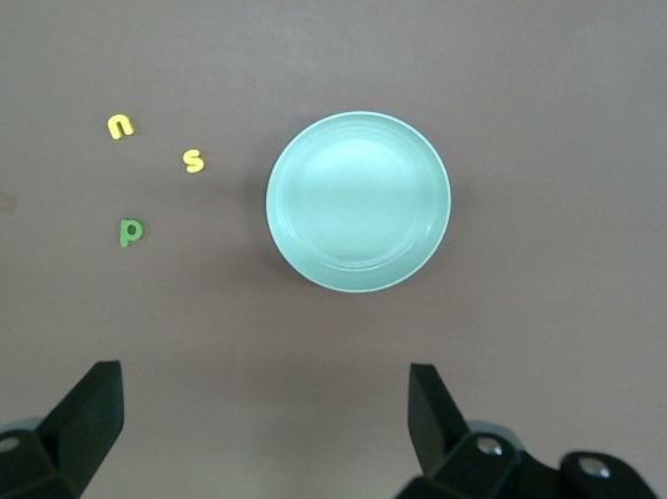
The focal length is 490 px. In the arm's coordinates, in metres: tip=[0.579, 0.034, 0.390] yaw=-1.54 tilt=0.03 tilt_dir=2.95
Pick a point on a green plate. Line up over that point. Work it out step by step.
Green plate: at (357, 193)
Spot straight below the gripper: (292, 201)
Offset right in the picture ~ 0.071 m
Offset up in the picture ~ 0.008 m
Picture right, in the arm's axes = (cos(yaw), sin(yaw)) = (cos(-1.54), sin(-1.54)) = (0.031, -1.000)
Picture up, in the arm's axes = (-sin(yaw), cos(yaw)) = (1.000, 0.031)
Move = offset right * picture right + offset up * picture up = 0.071 * (0.031, -1.000) + 0.008 * (1.000, 0.031) = (0.010, -0.071) m
New position = tip + move = (0.579, 0.034) + (0.010, -0.071) = (0.589, -0.037) m
Length of the move = sqrt(0.010**2 + (-0.071)**2) = 0.072 m
Lined up to begin with (within 0.02 m)? 0.072 >= 0.02, so no
